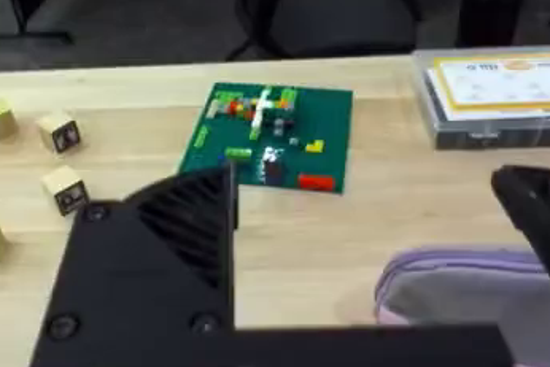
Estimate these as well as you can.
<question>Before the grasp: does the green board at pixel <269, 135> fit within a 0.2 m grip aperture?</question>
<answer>yes</answer>
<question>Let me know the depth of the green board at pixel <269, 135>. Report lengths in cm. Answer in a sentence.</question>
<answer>The green board at pixel <269, 135> sits 59.9 cm from the camera.</answer>
